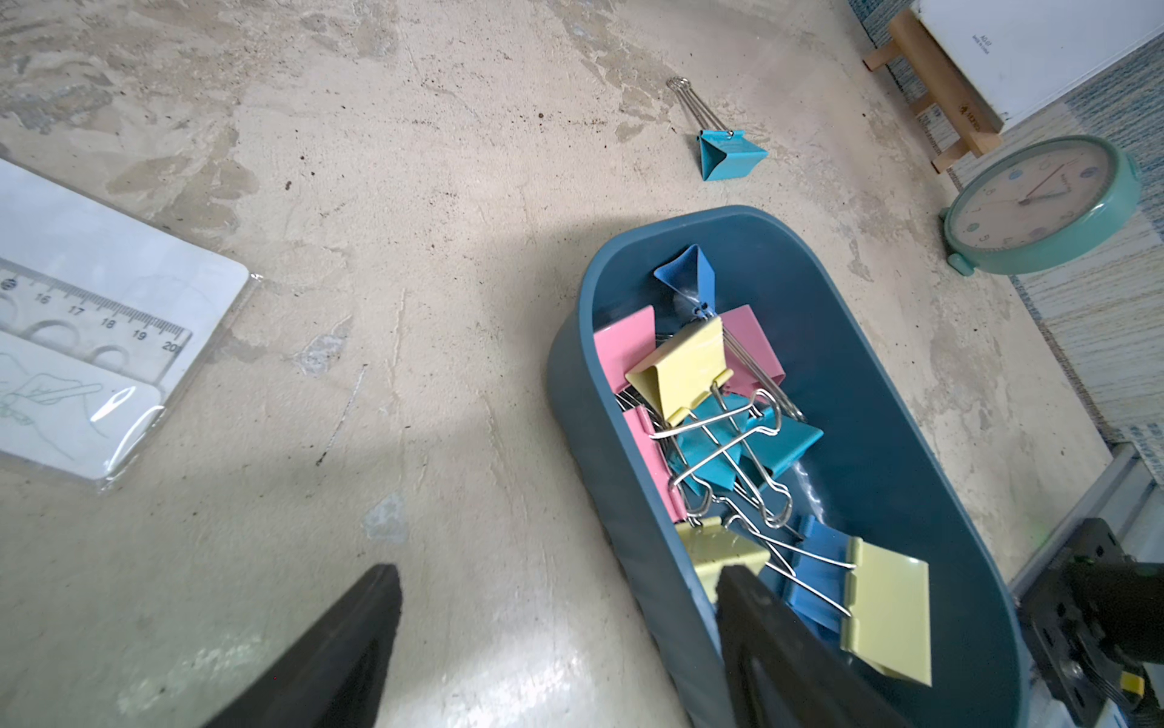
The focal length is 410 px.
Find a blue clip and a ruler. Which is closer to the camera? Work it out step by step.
Blue clip: pixel (729, 155), depth ≈ 29.9 cm
Ruler: pixel (123, 342), depth ≈ 13.6 cm
Compare the depths: 13.6 < 29.9
Closer: ruler
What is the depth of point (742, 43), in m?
0.401
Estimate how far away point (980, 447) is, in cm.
34.0
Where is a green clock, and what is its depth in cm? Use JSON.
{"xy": [1052, 201], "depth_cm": 38.1}
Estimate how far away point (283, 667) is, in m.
0.063
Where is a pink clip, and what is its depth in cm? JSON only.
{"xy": [741, 322], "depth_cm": 23.1}
